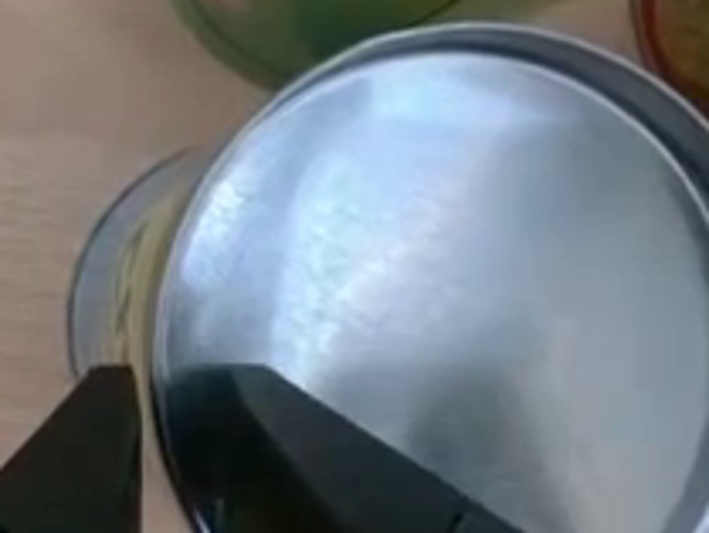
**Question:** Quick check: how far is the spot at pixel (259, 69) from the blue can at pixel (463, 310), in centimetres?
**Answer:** 9.4 centimetres.

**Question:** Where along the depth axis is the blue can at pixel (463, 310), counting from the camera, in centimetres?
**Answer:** 12.3 centimetres.

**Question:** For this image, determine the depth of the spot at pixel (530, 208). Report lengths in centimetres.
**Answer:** 12.5 centimetres.

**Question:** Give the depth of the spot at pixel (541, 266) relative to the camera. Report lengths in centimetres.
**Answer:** 12.6 centimetres.

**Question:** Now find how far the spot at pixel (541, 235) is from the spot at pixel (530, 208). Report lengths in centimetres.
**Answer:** 0.3 centimetres.

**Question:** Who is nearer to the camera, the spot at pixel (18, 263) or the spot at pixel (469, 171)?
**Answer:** The spot at pixel (469, 171).

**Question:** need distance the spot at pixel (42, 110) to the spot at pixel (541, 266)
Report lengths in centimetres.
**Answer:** 10.8 centimetres.

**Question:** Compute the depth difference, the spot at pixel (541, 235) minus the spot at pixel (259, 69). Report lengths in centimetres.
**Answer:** -7.7 centimetres.

